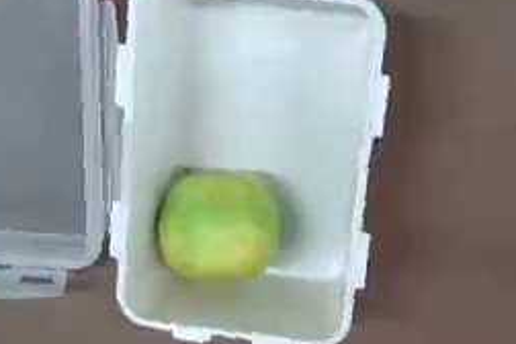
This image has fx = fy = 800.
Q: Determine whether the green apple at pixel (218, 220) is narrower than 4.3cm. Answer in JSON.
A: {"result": false}
